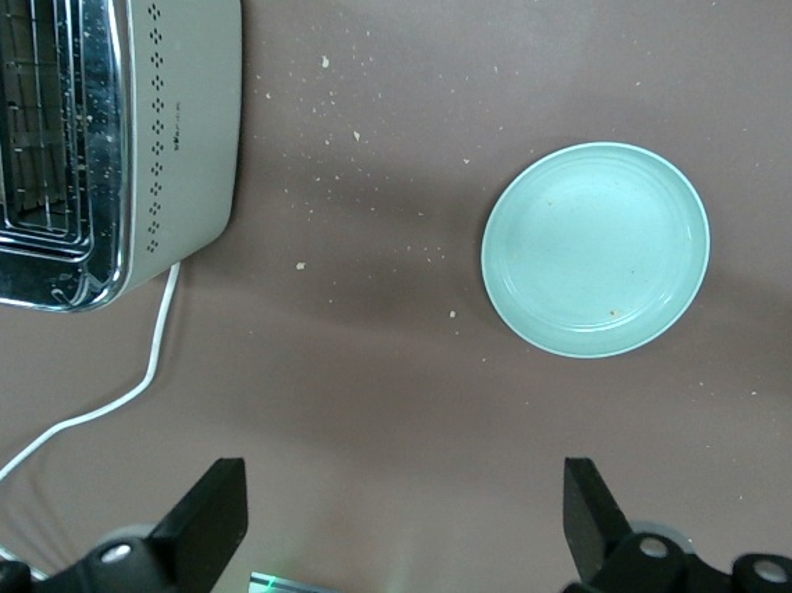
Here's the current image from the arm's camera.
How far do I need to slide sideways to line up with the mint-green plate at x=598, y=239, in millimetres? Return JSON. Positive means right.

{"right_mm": 151}

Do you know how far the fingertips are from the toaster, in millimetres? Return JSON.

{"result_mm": 278}

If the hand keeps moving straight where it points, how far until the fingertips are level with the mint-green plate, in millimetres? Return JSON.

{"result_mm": 329}

